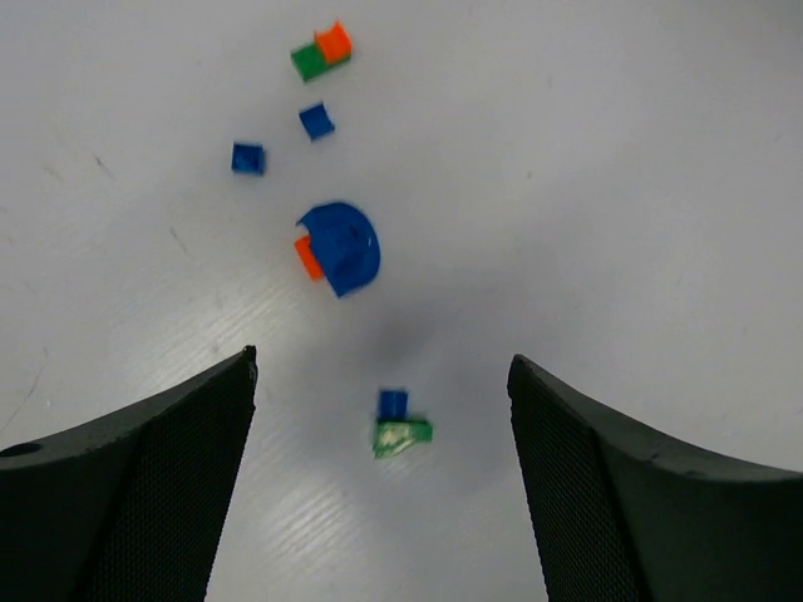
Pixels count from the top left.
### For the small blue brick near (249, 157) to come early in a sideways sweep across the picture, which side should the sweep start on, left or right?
Left

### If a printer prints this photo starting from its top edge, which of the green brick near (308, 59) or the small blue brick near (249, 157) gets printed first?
The green brick

